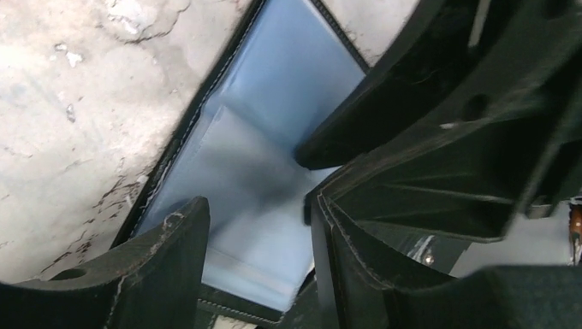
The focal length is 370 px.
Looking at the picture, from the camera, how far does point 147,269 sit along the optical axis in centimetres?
7.7

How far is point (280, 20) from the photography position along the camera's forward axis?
17.5cm

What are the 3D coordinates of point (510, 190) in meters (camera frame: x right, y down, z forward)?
(0.079, 0.010, 0.136)

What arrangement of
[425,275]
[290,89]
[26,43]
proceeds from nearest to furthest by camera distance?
[425,275]
[26,43]
[290,89]

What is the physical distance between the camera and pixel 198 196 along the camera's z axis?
0.14 meters

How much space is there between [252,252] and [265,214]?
0.02 meters

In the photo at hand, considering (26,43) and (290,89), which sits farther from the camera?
(290,89)

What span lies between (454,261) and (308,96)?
248mm

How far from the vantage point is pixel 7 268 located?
0.372 feet

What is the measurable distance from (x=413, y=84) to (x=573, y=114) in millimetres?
62

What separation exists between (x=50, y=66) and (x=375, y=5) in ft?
0.61

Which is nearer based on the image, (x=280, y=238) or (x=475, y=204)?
(x=475, y=204)

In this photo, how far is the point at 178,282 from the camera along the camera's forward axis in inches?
3.85

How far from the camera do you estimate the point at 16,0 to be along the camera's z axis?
107mm

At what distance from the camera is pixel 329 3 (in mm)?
202

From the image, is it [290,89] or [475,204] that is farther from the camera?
[290,89]

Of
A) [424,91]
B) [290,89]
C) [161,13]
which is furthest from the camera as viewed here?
[290,89]

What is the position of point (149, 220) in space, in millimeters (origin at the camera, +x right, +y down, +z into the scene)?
(-55, 22, 143)

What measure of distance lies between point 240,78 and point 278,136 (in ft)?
0.12

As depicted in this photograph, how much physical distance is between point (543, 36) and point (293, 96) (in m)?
0.11

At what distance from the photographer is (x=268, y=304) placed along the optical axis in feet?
0.62

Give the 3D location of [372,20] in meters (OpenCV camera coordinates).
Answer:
(0.051, -0.090, 0.230)

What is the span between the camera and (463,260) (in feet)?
1.20
